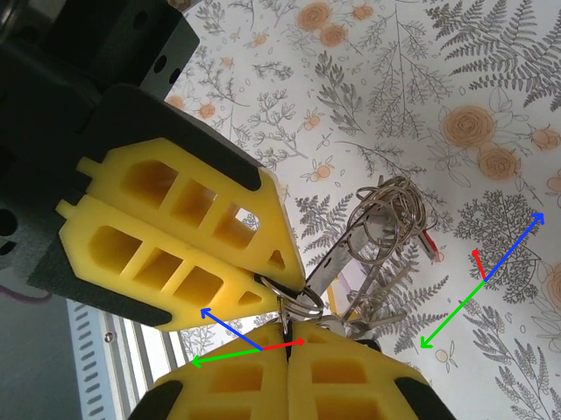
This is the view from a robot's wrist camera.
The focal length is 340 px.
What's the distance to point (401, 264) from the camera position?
~0.278 m

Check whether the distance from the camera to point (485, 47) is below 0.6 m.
Yes

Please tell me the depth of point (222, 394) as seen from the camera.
~0.059 m

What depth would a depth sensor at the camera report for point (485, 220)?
~0.266 m

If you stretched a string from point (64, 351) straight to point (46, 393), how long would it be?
~0.044 m

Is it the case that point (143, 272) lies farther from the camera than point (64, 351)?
No

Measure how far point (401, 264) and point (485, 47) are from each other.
~0.213 m

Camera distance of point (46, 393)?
~0.361 m

